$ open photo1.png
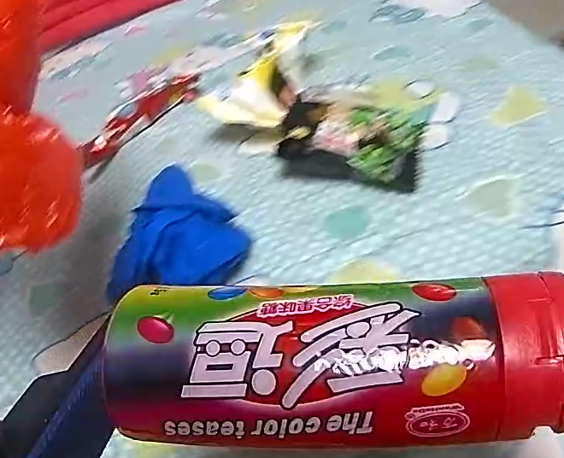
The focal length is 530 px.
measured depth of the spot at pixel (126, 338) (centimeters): 9.9
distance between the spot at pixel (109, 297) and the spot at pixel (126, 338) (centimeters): 13.9
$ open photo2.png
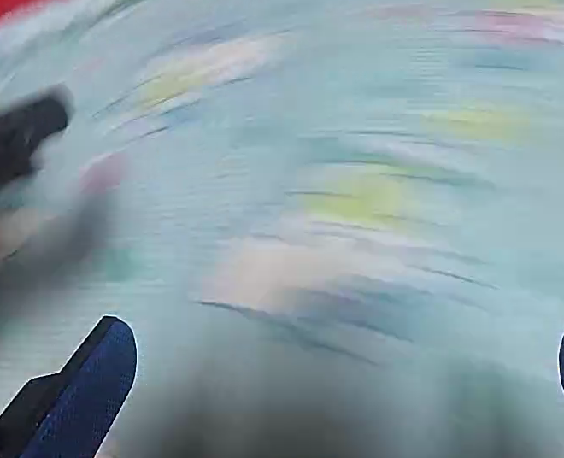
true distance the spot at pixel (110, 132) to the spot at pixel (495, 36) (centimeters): 24.2
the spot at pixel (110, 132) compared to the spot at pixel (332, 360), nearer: spot at pixel (332, 360)
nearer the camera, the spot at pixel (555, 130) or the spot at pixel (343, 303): spot at pixel (343, 303)
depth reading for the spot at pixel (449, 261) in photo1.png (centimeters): 21.5
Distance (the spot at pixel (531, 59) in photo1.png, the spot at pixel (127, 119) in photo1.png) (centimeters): 27.9
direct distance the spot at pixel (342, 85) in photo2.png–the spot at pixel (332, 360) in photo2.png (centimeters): 15.8
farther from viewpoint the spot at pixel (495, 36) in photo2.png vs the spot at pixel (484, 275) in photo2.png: spot at pixel (495, 36) in photo2.png
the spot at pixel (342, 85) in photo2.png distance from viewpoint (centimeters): 27.9
